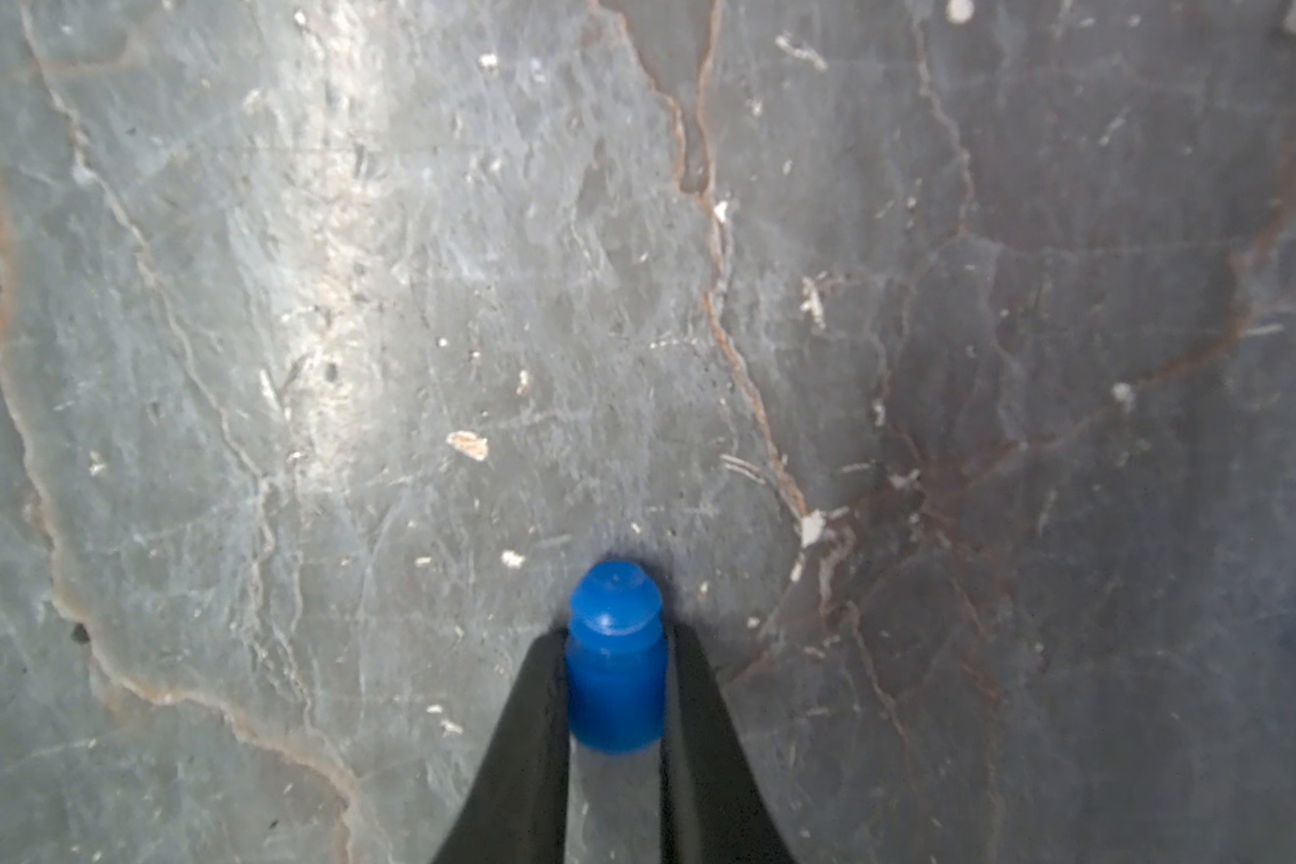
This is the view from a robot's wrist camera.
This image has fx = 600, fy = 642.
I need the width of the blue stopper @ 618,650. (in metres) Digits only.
0.015
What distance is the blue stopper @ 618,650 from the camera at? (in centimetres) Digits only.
8.7
